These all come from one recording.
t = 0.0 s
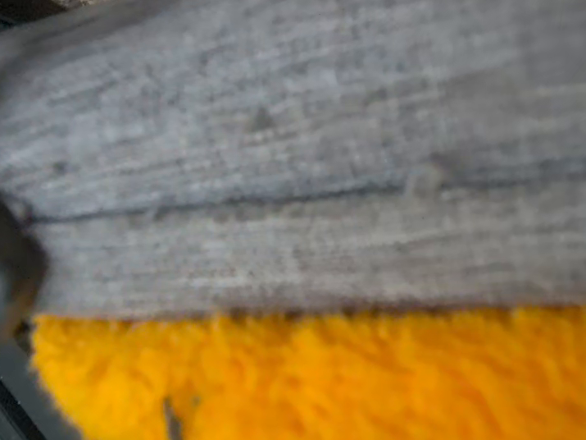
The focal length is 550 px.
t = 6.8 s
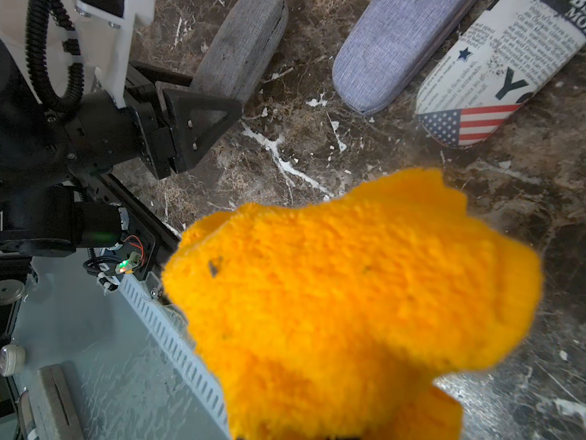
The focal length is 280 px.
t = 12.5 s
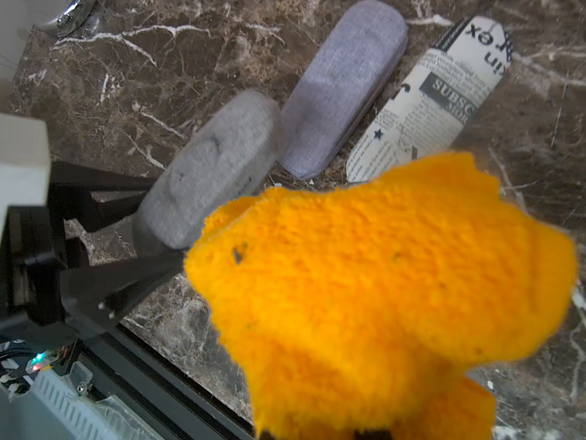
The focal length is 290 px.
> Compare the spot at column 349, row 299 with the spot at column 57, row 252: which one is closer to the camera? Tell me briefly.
The spot at column 349, row 299, by the look of it.
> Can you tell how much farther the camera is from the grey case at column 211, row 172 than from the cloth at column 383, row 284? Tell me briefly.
It's 14.6 centimetres farther away.
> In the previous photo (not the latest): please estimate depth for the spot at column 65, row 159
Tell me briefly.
I'd estimate 21.8 centimetres.
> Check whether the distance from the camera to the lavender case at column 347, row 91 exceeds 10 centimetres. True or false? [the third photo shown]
true
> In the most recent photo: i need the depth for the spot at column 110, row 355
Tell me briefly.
Estimated at 37.9 centimetres.
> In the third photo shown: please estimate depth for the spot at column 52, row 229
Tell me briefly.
20.2 centimetres or so.
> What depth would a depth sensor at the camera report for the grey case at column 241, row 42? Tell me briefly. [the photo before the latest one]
28.0 centimetres.
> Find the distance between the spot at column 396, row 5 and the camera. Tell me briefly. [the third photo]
It's 26.4 centimetres away.
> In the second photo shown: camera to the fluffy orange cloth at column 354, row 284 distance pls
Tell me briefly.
6.3 centimetres from the camera.
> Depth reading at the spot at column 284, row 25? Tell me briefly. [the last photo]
Somewhere near 31.6 centimetres.
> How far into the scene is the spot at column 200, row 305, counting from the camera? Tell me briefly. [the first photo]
Its depth is about 6.6 centimetres.
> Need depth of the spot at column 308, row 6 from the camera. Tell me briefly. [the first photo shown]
5.3 centimetres.
